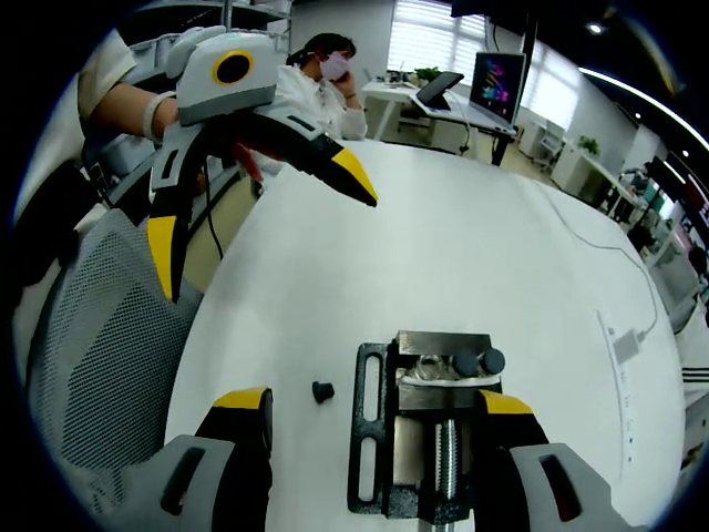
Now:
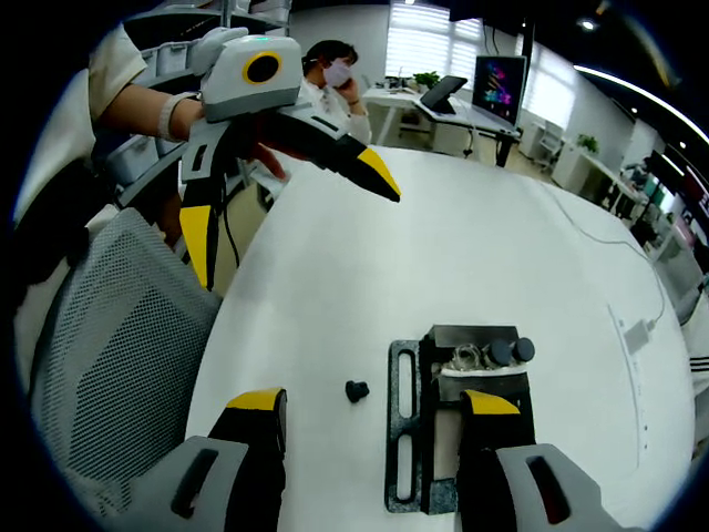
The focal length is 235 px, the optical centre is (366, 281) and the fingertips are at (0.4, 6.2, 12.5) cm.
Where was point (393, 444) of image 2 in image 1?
[357, 447]
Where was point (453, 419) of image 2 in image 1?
[413, 426]
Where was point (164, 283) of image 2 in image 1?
[148, 280]
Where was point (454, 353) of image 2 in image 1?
[418, 361]
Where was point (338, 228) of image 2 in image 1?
[319, 229]
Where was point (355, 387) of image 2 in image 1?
[320, 388]
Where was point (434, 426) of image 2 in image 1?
[394, 432]
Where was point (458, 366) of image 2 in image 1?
[421, 374]
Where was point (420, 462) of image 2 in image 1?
[382, 466]
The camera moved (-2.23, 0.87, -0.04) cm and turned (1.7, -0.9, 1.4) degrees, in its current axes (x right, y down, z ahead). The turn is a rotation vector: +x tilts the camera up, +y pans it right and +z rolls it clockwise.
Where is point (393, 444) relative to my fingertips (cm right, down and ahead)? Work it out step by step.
In image 1: (357, 447)
Lens distortion: too large to triangulate
Depth by eye ≈ 14.6 cm
Right of the camera ≈ 2.1 cm
Down from the camera ≈ 12.4 cm
From the fingertips = (right, down, depth) − fingertips = (2.1, 12.4, 14.6) − (0.4, 6.2, 12.5) = (1.7, 6.2, 2.1) cm
Between the fingers? no
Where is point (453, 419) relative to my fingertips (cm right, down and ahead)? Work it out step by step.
In image 1: (413, 426)
Lens distortion: too large to triangulate
Depth by eye ≈ 14.0 cm
Right of the camera ≈ 6.3 cm
Down from the camera ≈ 10.0 cm
From the fingertips = (right, down, depth) − fingertips = (6.3, 10.0, 14.0) − (0.4, 6.2, 12.5) = (5.9, 3.8, 1.5) cm
Between the fingers? no
